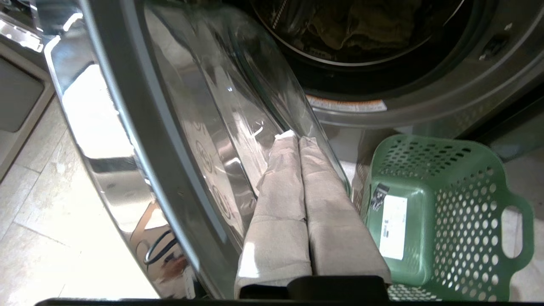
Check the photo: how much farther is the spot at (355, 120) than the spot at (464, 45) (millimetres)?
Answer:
243
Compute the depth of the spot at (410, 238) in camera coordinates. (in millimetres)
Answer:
832
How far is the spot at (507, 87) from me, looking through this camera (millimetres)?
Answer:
418
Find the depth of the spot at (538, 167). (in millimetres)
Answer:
558
